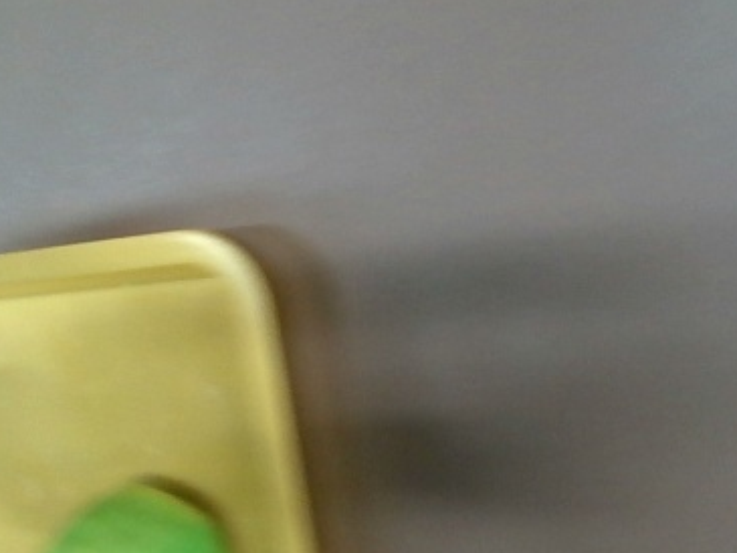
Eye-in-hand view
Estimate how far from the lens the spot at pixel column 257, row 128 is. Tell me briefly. Somewhere near 35.4 cm.
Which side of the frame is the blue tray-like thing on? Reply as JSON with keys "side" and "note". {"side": "left", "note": "the tray-like thing is yellow, not blue"}
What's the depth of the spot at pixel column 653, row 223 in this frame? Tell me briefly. That's 28.9 cm.
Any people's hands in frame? No, there are no hands in the frame.
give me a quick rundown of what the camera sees A blurry close view of a plain grey surface, with the rounded corner of a yellow tray-like object at the lower left. Part of a bright green rounded thing shows against the yellow at the bottom edge. Soft dark shadows fall on the grey surface to the right.
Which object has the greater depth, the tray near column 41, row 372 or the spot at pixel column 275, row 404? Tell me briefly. The tray near column 41, row 372.
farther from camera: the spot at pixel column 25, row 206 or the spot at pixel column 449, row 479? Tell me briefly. Farther: the spot at pixel column 25, row 206
